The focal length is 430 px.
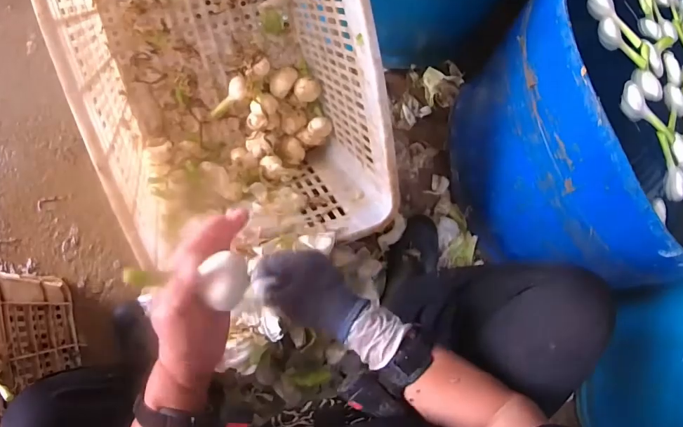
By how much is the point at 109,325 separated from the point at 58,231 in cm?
20.5

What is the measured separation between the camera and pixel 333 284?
0.411 metres

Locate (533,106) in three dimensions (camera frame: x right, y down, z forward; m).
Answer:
(0.269, -0.132, 0.535)

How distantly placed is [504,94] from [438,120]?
249mm

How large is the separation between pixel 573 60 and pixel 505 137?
193mm

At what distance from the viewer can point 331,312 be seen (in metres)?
0.403

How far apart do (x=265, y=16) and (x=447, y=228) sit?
50.6 centimetres

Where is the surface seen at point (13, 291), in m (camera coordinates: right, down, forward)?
(-0.443, 0.129, 0.465)

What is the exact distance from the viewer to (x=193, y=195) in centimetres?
65.6

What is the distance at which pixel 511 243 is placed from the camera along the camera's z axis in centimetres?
74.9

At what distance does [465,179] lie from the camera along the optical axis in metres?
0.783

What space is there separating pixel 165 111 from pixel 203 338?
458mm

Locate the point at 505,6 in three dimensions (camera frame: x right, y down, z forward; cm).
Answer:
(35.3, -39.3, 75.4)

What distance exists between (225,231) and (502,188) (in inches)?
19.21

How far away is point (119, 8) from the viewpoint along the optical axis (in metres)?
0.541

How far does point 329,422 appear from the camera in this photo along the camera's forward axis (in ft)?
1.424

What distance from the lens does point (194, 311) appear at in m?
0.320

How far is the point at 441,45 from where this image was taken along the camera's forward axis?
85.8 centimetres
